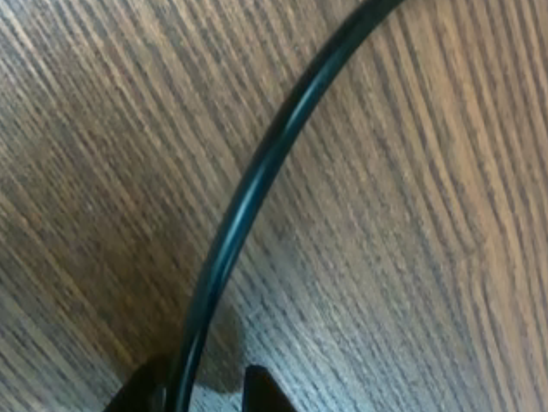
Q: Which one is more distant from the lens: the point at column 398, row 293 or the point at column 18, row 151?
A: The point at column 398, row 293.
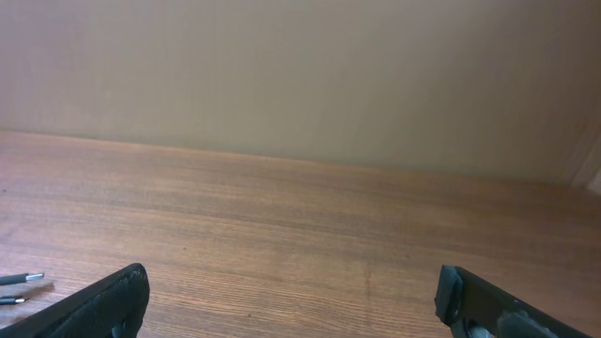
Q: Which one is more distant from the lens: the point at column 297, row 318 or the point at column 454, row 232?
A: The point at column 454, row 232.
